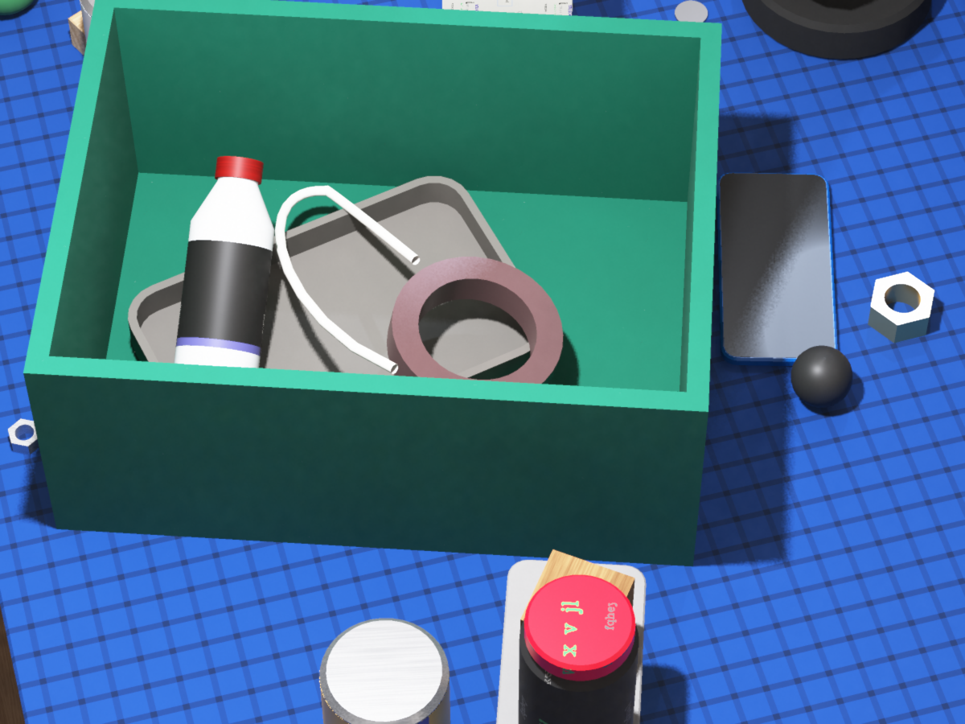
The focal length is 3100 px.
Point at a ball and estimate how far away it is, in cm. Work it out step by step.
Position in the image: (821, 376)
Endpoints: (800, 398), (843, 354)
Span in pixels = √((843 - 800)² + (398 - 354)²) = 62 px
True span ≈ 3.9 cm
Depth = focal length × true span / span in pixels = 3100 × 3.9 / 62 = 195.0 cm
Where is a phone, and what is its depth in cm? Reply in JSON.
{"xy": [774, 267], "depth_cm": 205.6}
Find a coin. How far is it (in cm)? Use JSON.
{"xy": [691, 11], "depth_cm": 219.6}
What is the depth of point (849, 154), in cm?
212.3
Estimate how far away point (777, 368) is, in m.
2.02
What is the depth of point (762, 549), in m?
1.94
